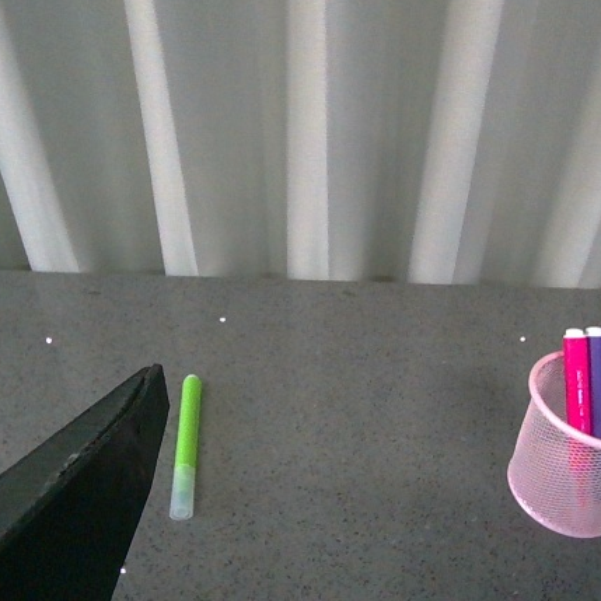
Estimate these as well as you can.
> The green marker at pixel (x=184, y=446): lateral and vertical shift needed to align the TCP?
Move 4.9 in left and 10.2 in down.
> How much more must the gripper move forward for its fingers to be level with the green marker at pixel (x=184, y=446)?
8.9 in in the pointing direction.
